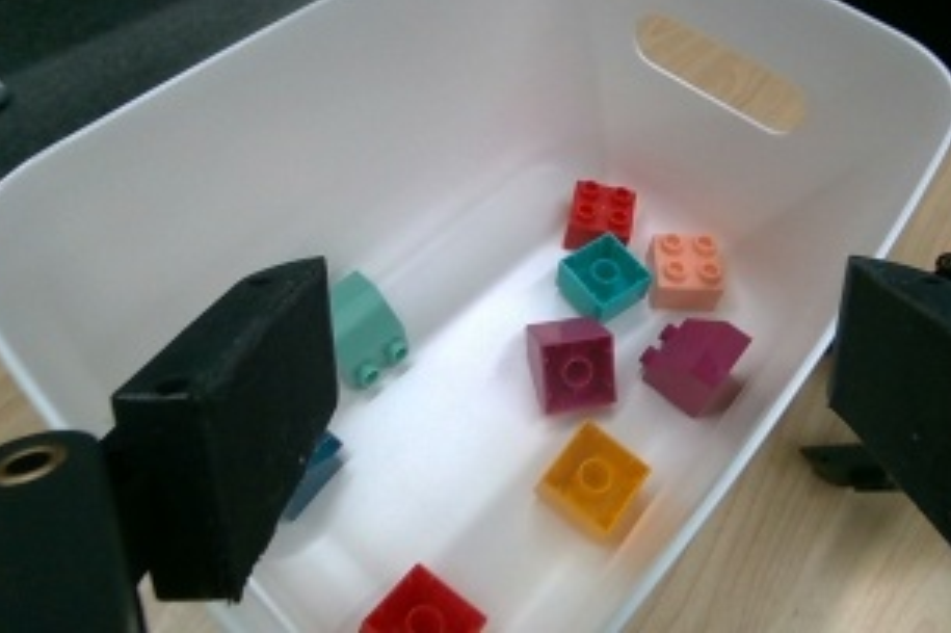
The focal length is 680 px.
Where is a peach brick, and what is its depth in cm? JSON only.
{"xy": [690, 266], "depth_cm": 32.1}
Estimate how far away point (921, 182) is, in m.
0.188
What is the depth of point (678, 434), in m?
0.292
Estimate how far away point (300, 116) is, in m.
0.239
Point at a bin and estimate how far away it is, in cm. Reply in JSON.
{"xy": [859, 88], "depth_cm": 24.9}
